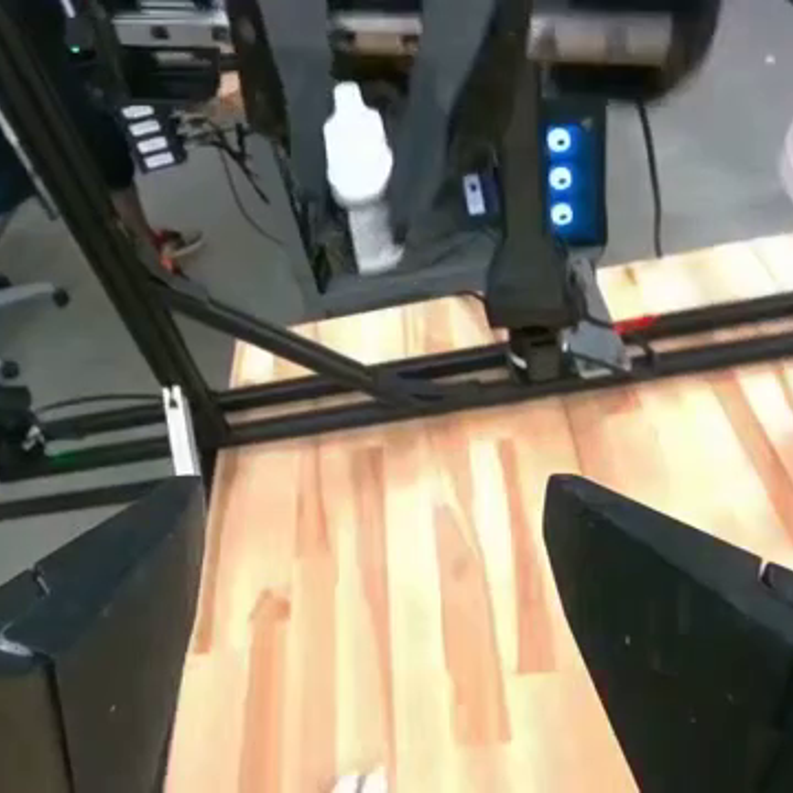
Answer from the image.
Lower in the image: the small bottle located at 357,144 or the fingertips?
In the image, the fingertips appear lower than the small bottle located at 357,144.
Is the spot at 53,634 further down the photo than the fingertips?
Yes.
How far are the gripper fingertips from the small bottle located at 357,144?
Estimated at 10.5 centimeters.
